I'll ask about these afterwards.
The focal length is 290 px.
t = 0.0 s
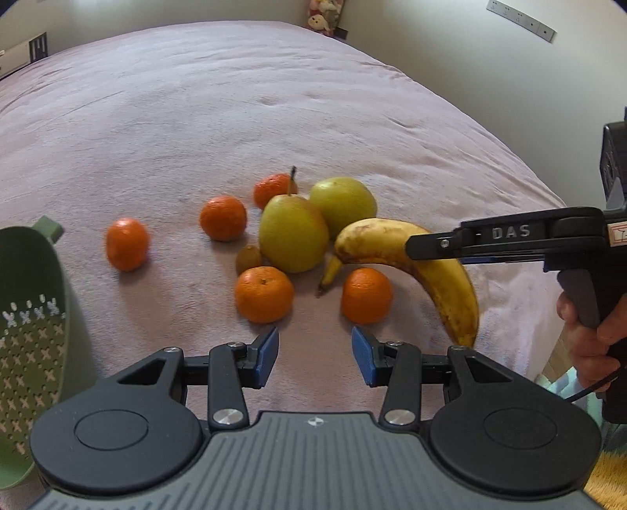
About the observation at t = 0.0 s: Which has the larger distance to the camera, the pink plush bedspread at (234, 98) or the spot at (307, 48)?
spot at (307, 48)
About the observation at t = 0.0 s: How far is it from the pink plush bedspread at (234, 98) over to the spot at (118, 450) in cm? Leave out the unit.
54.8
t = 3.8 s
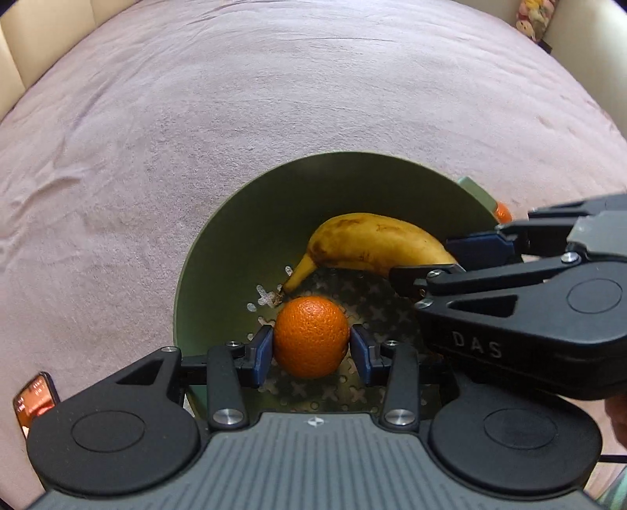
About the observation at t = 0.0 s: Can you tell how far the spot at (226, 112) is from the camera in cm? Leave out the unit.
41.9
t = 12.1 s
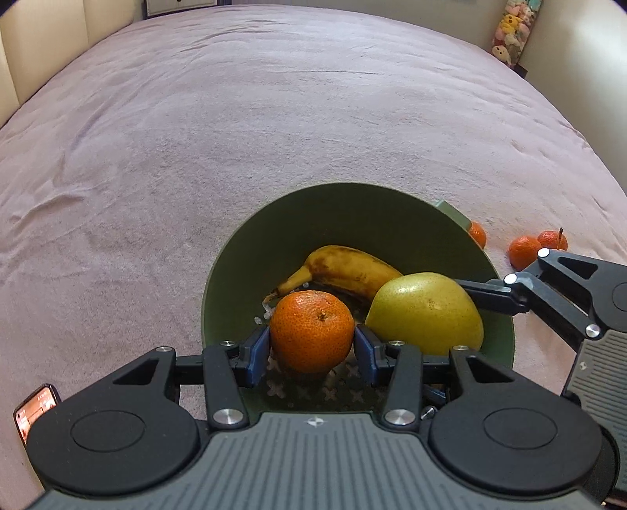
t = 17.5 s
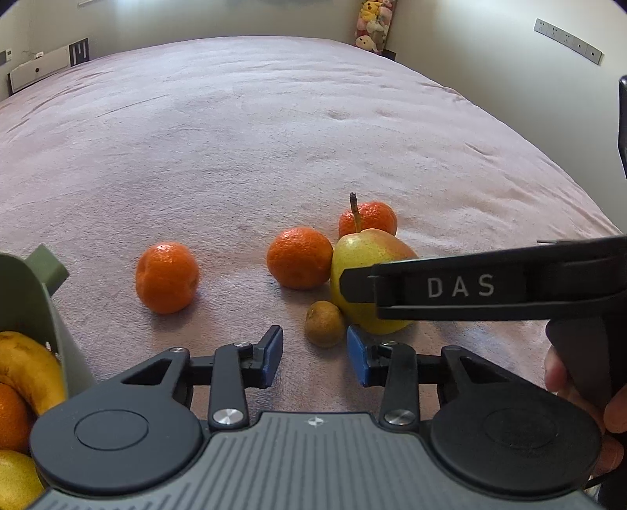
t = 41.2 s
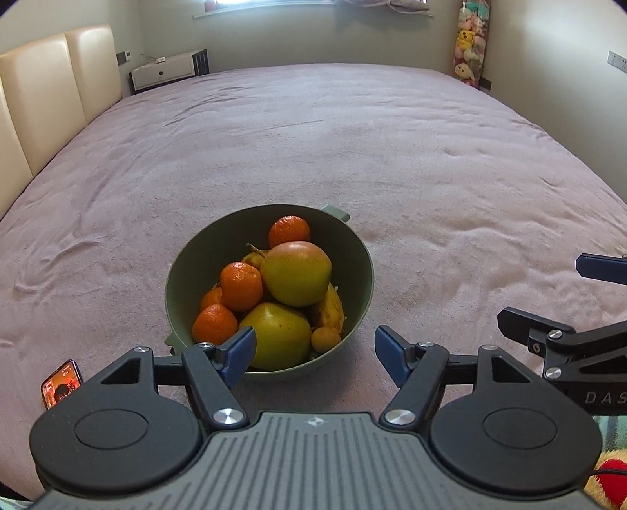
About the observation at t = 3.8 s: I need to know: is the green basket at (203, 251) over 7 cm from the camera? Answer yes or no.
yes
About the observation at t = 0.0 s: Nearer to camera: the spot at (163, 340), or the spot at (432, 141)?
spot at (163, 340)
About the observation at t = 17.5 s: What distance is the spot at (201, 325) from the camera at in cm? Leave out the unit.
17.7
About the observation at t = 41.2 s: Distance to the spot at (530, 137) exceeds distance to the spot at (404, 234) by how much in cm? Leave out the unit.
33.7
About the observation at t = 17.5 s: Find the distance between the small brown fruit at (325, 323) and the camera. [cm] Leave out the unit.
17.0
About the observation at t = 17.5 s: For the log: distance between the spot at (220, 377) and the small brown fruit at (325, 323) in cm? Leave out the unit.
9.5
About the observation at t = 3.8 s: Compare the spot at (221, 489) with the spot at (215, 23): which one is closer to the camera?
spot at (221, 489)
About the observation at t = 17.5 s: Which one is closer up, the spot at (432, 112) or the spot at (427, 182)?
spot at (427, 182)
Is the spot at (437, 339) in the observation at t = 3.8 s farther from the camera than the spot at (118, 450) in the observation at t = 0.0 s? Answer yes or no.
yes
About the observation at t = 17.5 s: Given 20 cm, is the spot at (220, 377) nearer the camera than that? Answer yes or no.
yes
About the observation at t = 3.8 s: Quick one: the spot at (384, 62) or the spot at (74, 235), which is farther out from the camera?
spot at (384, 62)
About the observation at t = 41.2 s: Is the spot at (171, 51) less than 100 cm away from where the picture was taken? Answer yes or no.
no
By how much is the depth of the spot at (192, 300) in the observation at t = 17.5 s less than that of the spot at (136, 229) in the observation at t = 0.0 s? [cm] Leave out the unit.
3.6
